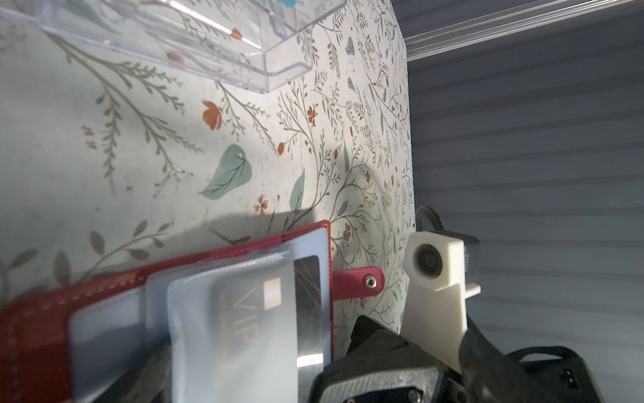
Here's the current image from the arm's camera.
<question>Range to point (553, 205)?
a) 92.9 cm b) 152.7 cm c) 251.2 cm d) 56.5 cm</question>
<answer>d</answer>
<question>Tell me the distance from the viewpoint to point (439, 42).
a) 34.8 cm b) 65.8 cm</question>
<answer>b</answer>
<question>Estimate the camera's range to point (577, 192).
a) 54.8 cm b) 193.1 cm c) 102.9 cm</question>
<answer>a</answer>
<question>Estimate the distance from the camera to point (116, 198).
a) 31.8 cm b) 8.7 cm c) 16.6 cm</question>
<answer>b</answer>
<question>Is point (211, 372) nearer to the point the photo was taken from than point (629, 151)?
a) Yes b) No</question>
<answer>a</answer>
